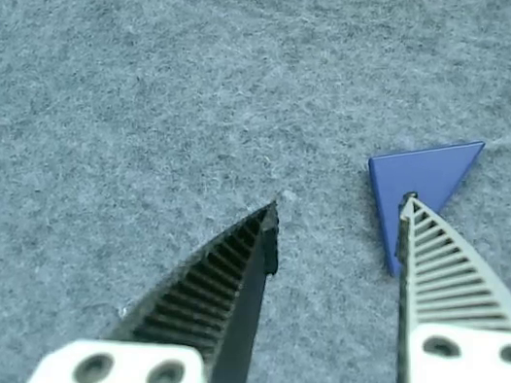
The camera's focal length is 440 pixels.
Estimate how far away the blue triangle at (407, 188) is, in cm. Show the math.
Real span ≈ 3.3 cm
Opposite edges: (369, 162), (439, 210)
Span in the image = √((439 − 369)² + (210 − 162)²) = 85 px
Distance = focal length × real span ÷ span in the image = 440 × 3.3 ÷ 85 = 17.1 cm
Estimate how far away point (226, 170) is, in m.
0.191
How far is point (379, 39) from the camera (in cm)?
20.4
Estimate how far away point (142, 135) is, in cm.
20.0
